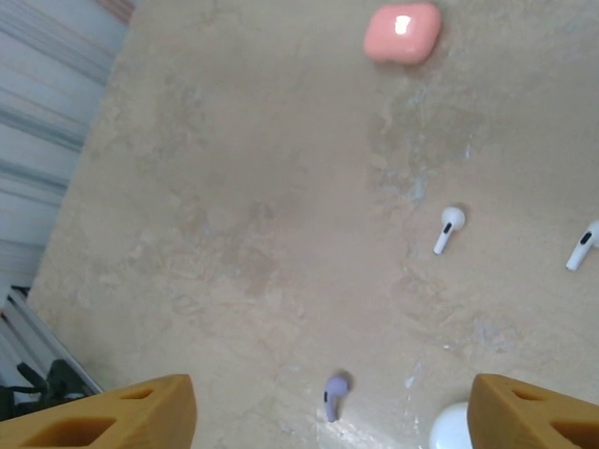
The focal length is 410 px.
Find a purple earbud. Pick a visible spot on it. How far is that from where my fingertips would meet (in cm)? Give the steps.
Where the fingertips would meet: at (337, 401), depth ≈ 9.4 cm
Purple earbud: at (337, 388), depth ≈ 28.8 cm
Forward = object depth − fingertip depth = 28.8 − 9.4 = 19.4 cm
Right of the fingertips ≈ 0.2 cm
Down from the fingertips ≈ 6.4 cm
Total distance = √(forward² + right² + down²) = √(19.4² + 0.2² + 6.4²) = 20.4 cm
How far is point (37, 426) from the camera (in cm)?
6.8
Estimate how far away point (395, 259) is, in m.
0.294
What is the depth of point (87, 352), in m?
0.488
